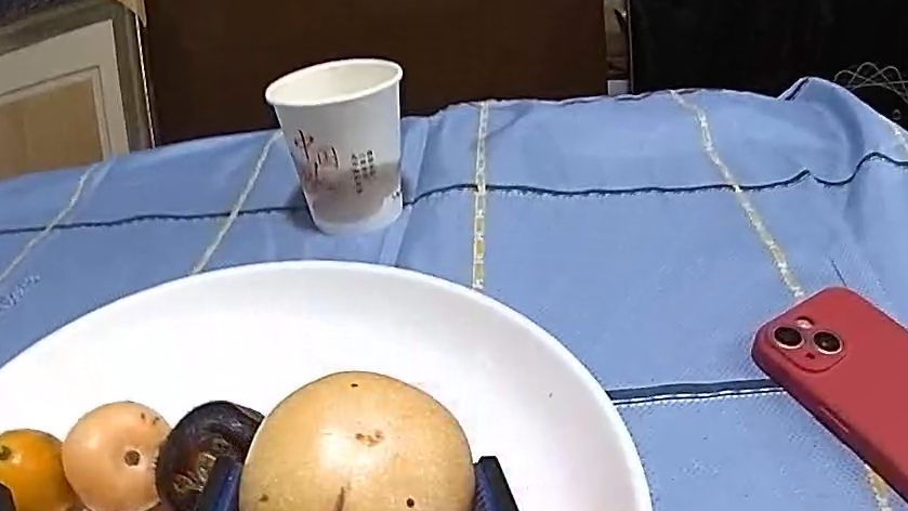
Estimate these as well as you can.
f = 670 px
Prompt: Measuring sideways from the white plate seen at (244, 332), which edge of the frame, right or left, could a ruler reach in the shortest distance?
Response: left

Prompt: A hand reaching in from which edge of the photo is less likely to knock the white plate seen at (244, 332), left or right?
Response: right

Prompt: If y increases upward from the bottom of the image, is the y of the paper cup minus the y of the pale round fruit seen at (357, 479) negative or positive?
Response: positive

